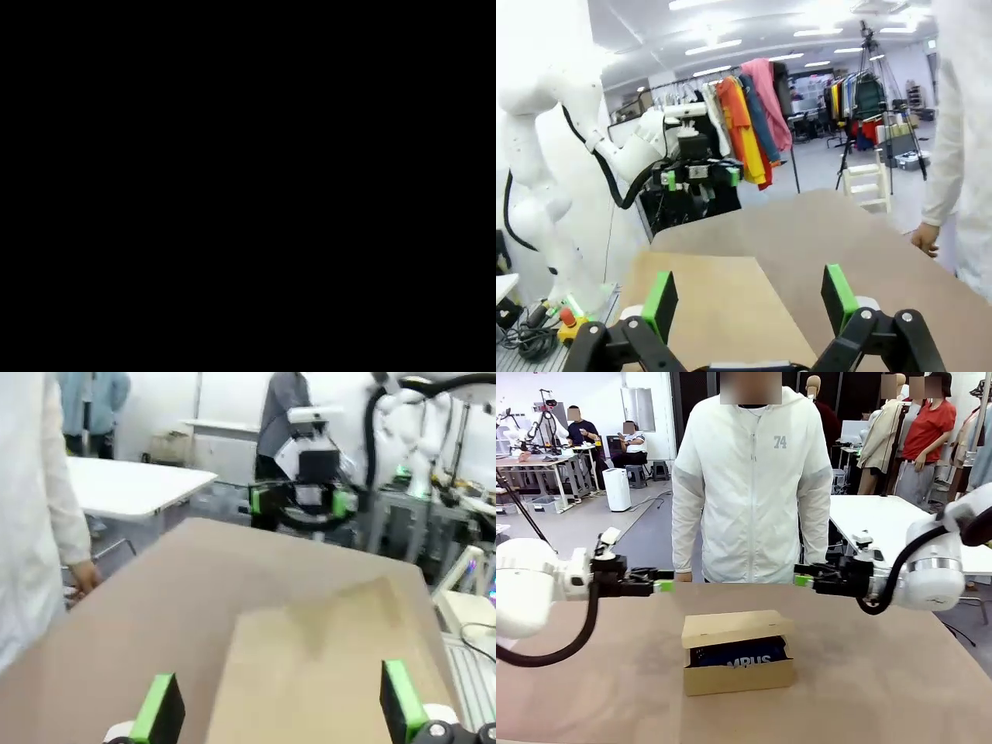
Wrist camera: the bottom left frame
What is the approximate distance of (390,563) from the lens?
0.831 m

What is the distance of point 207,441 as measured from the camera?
3.582 metres

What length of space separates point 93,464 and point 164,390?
9.492 ft

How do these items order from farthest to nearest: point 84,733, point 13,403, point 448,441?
point 448,441
point 13,403
point 84,733

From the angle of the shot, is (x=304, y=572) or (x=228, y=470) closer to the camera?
(x=304, y=572)

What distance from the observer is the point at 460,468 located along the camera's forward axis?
217.7 cm

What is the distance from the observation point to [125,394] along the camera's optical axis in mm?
2263

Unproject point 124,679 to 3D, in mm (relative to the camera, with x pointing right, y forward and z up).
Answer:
(-154, 425, -146)

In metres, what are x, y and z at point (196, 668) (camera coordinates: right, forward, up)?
(-0.068, 0.459, -0.140)

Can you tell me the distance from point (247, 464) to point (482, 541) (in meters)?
2.294

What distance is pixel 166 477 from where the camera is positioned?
1270 millimetres

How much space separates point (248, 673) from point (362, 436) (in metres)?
0.360

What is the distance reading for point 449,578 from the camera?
1.185 metres

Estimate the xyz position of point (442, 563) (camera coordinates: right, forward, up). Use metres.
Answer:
(1.373, 2.395, -0.029)

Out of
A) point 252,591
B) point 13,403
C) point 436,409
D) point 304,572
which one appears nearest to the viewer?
point 13,403

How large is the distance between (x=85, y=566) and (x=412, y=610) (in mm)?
630

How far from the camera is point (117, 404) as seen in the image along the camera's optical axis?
2.281 m

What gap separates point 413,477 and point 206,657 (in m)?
2.071

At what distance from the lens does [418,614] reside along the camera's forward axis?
2.079ft

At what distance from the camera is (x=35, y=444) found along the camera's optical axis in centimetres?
46.5

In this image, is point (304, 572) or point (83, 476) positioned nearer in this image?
point (304, 572)

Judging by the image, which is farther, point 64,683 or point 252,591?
point 252,591

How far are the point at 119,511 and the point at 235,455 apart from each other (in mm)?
2820
